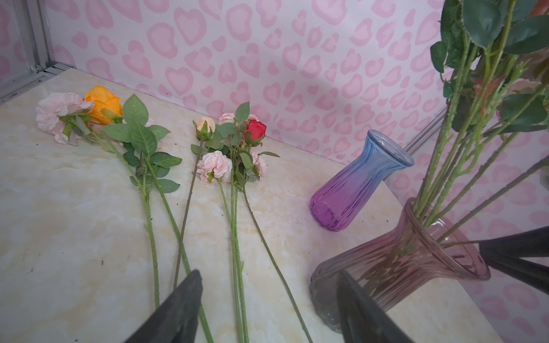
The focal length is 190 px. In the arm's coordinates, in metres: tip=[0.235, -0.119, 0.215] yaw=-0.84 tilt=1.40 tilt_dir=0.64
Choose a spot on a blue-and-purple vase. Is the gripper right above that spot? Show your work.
Blue-and-purple vase: at (356, 181)
Going straight down, the gripper lands: below the picture
Offset right in the picture ≈ 0.243 m
Offset up in the picture ≈ 0.260 m
Picture right, in the arm's axes = (cos(yaw), sin(yaw)) = (cos(-0.84), sin(-0.84)) = (0.667, -0.745)
Picture up, in the arm's axes = (-sin(yaw), cos(yaw)) = (0.745, 0.667)
Move = offset right × picture right + offset up × picture up = 0.243 × (0.667, -0.745) + 0.260 × (0.745, 0.667) = (0.356, -0.008) m
New position = tip + move = (0.235, -0.119) + (0.356, -0.008) = (0.591, -0.127) m
Distance to move = √(0.356² + (-0.008)²) = 0.356 m
Lined up (within 0.02 m)? 0.356 ≥ 0.02, so no
